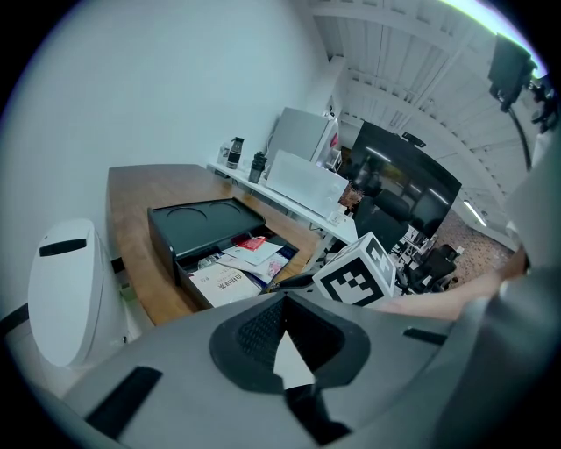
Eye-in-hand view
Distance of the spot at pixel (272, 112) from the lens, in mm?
It's 1083 millimeters away.
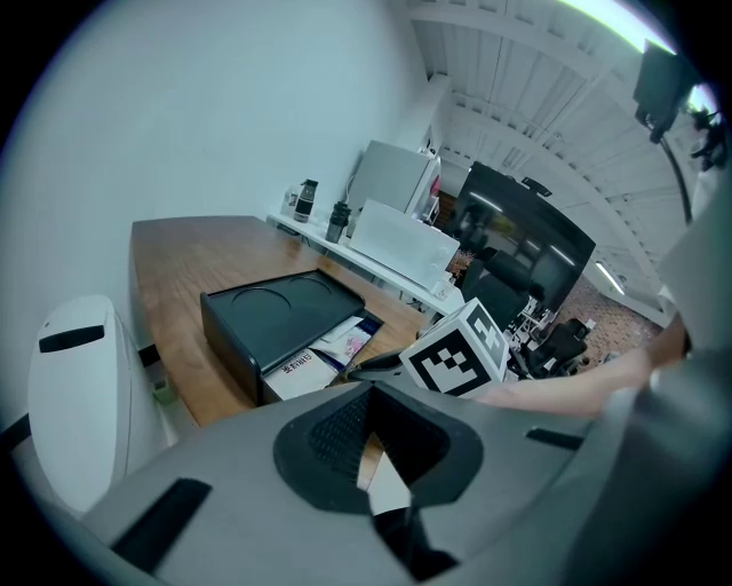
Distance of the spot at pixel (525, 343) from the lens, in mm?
It's 1732 millimeters away.
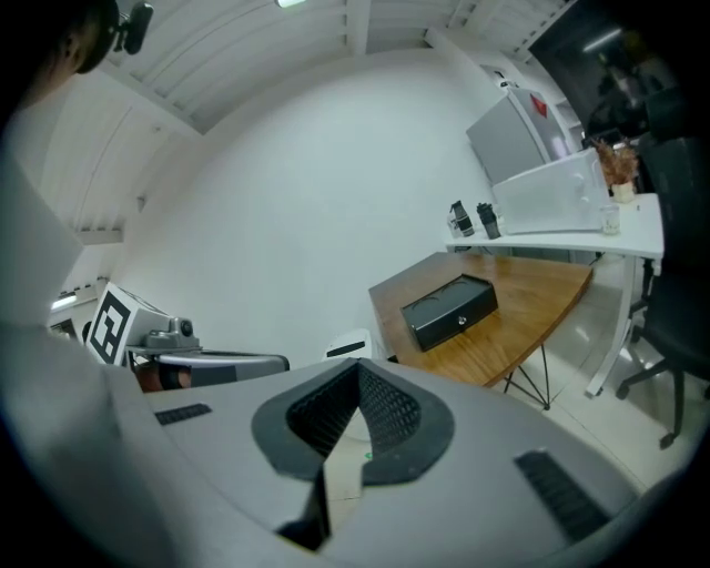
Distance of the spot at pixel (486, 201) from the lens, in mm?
It's 1085 millimeters away.
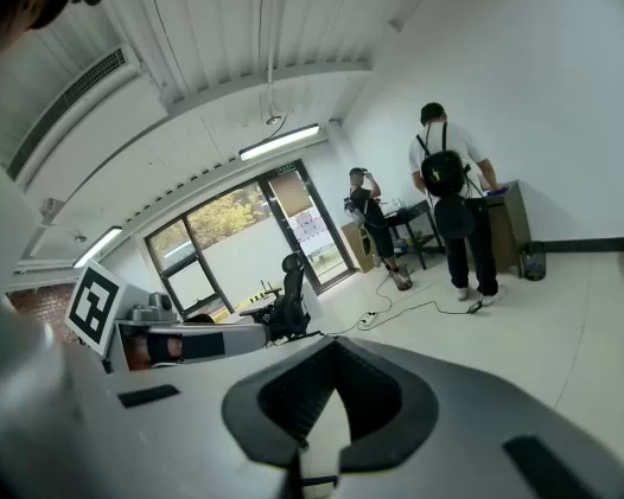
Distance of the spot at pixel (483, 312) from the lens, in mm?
It's 939 millimeters away.
